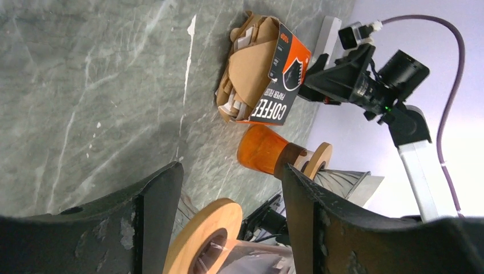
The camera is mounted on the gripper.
Gripper needs to go left or right to reach the round wooden collar at pixel x=219, y=217?
A) left
B) right
Answer:
A
Say the depth of the round wooden collar at pixel x=219, y=217.
A) 91 cm
B) 59 cm
C) 24 cm
D) 38 cm
Answer:
C
